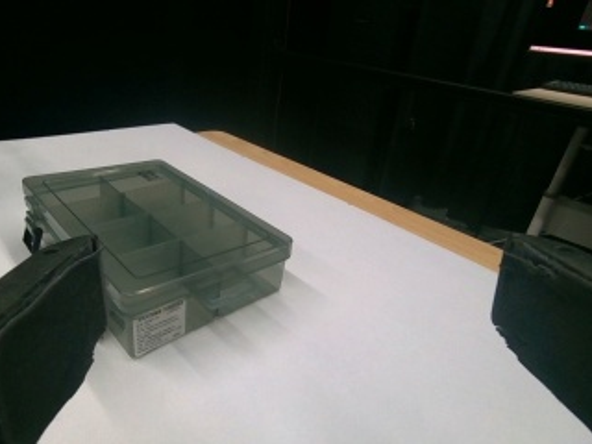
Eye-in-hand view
3D distance between the point at (141, 209) and the point at (341, 343):
18.7 centimetres
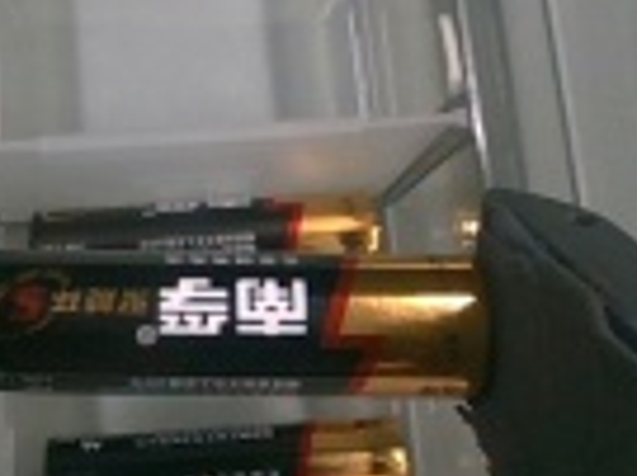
3D distance between the point at (398, 200) and the point at (441, 68):
2.8 centimetres
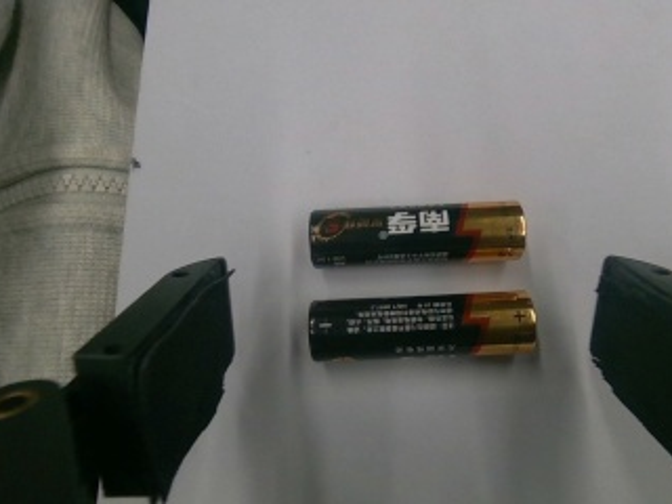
3D distance between the point at (91, 68) and the point at (645, 328):
17.5 centimetres
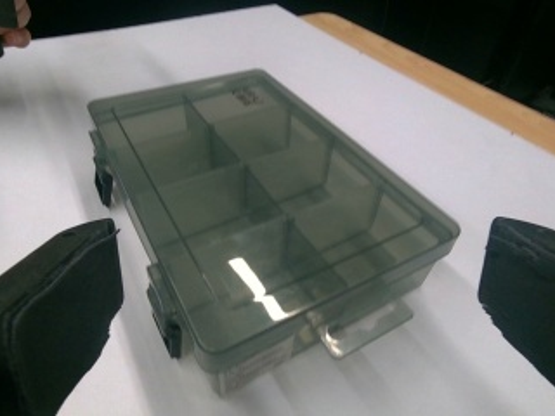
3D distance between the point at (491, 198) and the point at (342, 286):
17.4 centimetres
